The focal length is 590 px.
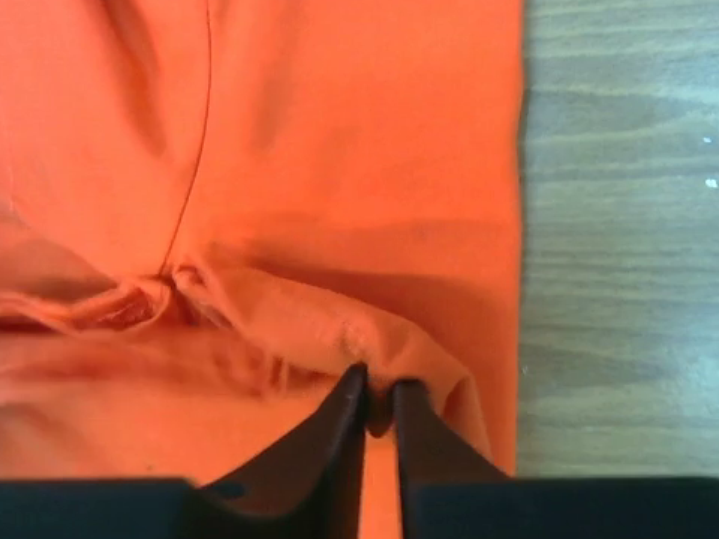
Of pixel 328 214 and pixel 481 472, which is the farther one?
pixel 328 214

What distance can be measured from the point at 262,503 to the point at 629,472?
0.144m

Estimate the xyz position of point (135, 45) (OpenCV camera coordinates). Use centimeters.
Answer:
(-6.9, -6.9, 19.1)

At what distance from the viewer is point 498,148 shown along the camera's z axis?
160 millimetres

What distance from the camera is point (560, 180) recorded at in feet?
0.528

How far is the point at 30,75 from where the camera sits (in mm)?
203

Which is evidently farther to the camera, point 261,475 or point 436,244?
point 436,244

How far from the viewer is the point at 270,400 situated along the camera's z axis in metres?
0.186

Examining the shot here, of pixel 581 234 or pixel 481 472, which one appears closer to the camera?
pixel 481 472

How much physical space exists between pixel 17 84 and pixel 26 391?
0.104m

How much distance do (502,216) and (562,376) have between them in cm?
5.2

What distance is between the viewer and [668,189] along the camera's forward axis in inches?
5.95

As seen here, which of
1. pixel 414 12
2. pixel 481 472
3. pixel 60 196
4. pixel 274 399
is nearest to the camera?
pixel 481 472

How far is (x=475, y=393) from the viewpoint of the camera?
16.4 cm

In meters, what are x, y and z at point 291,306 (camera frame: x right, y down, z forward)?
(-0.019, 0.010, 0.165)

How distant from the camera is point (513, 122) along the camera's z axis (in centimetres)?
15.8

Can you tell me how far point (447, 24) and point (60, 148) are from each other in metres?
0.132

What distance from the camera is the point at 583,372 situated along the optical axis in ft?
0.556

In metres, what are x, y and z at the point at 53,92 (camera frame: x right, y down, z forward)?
(-0.099, -0.057, 0.200)

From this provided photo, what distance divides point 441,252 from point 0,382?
15.8cm

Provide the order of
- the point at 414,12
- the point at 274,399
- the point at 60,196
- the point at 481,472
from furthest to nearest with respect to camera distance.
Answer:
the point at 60,196, the point at 274,399, the point at 414,12, the point at 481,472

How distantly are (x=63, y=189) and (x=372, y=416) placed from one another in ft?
0.433

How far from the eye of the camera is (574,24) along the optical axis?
5.97 inches
